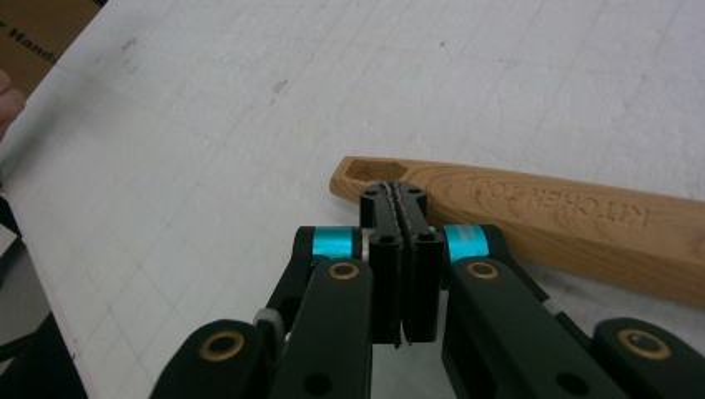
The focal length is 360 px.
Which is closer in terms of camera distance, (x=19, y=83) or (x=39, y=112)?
(x=39, y=112)

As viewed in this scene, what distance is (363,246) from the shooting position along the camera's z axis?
0.08 meters

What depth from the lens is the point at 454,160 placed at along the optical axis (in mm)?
119

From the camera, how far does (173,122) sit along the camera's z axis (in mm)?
223

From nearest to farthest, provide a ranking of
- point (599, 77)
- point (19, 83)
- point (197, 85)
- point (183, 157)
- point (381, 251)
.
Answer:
point (381, 251) < point (599, 77) < point (183, 157) < point (197, 85) < point (19, 83)

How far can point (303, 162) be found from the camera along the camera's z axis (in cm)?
15.3

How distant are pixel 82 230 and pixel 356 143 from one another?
18.7 cm

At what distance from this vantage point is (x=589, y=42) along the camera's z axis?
0.11 meters

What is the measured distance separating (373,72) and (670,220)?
0.12 meters

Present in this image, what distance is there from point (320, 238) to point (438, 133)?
6.5cm

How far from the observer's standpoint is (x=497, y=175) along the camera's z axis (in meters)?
0.09

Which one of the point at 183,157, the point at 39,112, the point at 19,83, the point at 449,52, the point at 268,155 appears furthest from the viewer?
the point at 19,83

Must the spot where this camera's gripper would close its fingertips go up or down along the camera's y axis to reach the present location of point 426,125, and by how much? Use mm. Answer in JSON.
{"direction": "up", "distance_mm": 33}

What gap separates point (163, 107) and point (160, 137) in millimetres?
28

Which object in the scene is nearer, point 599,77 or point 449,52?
point 599,77

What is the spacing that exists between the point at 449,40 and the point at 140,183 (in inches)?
7.23

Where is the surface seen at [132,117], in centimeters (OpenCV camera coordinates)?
(-15.8, -5.9, 25.8)

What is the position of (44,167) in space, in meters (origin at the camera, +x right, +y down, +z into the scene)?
(-0.255, -0.026, 0.297)

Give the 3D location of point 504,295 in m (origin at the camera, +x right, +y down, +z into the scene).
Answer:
(0.026, 0.016, 0.061)

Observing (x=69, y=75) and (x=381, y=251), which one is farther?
(x=69, y=75)

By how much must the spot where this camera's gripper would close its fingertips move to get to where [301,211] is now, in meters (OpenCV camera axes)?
(-0.029, -0.001, 0.028)

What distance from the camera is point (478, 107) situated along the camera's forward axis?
0.405 feet

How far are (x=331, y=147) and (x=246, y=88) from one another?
0.08 metres

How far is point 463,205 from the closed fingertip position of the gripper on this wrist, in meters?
0.03

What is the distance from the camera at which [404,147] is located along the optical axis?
13.1 centimetres

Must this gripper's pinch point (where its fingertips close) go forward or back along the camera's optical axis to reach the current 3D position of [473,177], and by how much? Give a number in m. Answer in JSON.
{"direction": "back", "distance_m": 0.023}

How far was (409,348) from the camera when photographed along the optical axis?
0.330 ft
